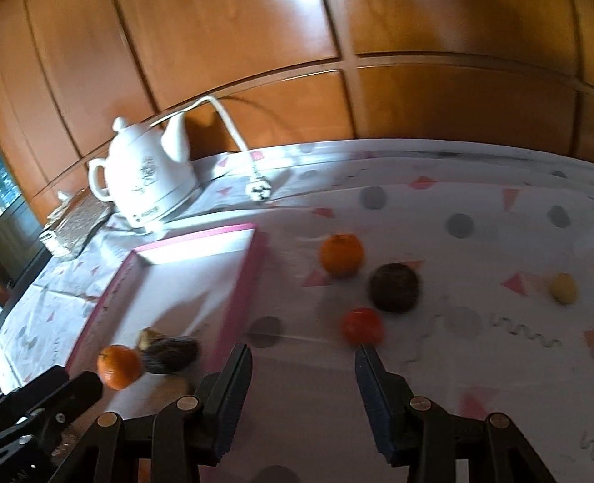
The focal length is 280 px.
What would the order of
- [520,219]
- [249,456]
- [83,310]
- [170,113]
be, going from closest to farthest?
[249,456]
[520,219]
[83,310]
[170,113]

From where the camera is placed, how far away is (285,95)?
41.6cm

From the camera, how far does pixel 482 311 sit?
182 millimetres

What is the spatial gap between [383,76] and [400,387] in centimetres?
41.4

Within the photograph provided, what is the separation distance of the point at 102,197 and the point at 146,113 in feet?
0.67

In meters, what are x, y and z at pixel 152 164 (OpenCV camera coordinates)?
(-0.224, -0.126, 0.384)

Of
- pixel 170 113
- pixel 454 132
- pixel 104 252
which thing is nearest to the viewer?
pixel 454 132

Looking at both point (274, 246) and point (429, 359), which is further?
point (274, 246)

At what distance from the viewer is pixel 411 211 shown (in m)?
0.29

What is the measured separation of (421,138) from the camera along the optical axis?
0.39 metres

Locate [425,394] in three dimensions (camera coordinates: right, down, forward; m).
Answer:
(0.083, 0.096, 0.146)

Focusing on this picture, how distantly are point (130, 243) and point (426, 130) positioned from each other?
0.51 meters

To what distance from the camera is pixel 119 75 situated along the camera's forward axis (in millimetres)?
440

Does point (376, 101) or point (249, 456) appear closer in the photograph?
point (249, 456)

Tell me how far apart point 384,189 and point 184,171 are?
324 mm

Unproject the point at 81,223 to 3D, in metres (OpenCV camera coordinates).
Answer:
(-0.498, -0.059, 0.508)

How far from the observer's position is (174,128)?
15.42 inches

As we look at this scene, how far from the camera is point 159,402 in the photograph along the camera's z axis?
15.2cm

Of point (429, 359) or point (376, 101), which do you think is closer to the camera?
point (429, 359)

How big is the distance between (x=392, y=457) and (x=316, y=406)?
0.372 ft

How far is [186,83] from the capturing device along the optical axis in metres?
0.44

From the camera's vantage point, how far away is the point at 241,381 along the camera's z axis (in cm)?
9.3

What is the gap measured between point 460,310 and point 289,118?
0.39m
